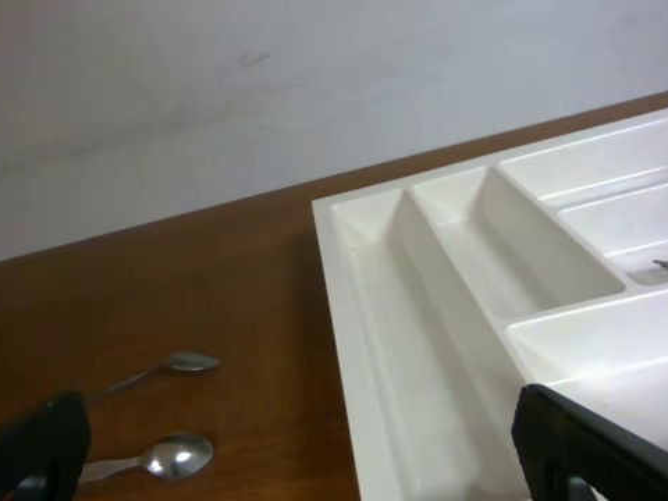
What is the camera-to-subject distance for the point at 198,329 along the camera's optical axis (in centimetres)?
39.2

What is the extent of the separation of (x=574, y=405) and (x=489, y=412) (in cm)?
21.1

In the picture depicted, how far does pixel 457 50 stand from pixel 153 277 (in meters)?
0.442

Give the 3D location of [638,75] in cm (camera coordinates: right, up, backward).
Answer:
(38.2, 22.0, -59.1)

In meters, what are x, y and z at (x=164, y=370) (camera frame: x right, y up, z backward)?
(-0.137, -0.097, -0.356)

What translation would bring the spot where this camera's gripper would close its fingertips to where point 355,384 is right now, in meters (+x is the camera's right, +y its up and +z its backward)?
(0.018, -0.039, -0.152)

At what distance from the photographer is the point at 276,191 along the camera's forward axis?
606 mm

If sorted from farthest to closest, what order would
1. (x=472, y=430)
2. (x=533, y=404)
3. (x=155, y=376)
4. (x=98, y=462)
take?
(x=155, y=376)
(x=98, y=462)
(x=472, y=430)
(x=533, y=404)

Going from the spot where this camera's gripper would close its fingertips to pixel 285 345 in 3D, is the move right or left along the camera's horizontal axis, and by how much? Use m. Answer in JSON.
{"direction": "left", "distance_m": 0.031}

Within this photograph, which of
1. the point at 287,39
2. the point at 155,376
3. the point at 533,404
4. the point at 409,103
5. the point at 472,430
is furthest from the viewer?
the point at 409,103

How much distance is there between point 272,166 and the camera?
23.32 inches

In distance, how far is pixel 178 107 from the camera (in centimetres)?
54.0

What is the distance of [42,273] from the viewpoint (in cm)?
55.6

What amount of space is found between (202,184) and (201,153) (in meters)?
0.042

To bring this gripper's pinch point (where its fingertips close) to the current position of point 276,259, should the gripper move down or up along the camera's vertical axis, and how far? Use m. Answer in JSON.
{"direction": "up", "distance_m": 0.025}

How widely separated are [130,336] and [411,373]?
25.7cm

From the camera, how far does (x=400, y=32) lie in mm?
532

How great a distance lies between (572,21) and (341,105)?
288 mm

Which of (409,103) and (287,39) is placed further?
(409,103)

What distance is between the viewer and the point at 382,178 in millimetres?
574

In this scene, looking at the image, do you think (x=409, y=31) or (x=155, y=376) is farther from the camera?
(x=409, y=31)

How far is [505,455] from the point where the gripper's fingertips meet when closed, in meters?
0.204

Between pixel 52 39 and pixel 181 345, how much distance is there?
0.388m

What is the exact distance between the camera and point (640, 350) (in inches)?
10.84

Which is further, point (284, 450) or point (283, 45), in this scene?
point (283, 45)

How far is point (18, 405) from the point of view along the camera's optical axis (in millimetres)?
358

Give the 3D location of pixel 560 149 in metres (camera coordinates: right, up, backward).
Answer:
(0.210, 0.094, -0.434)
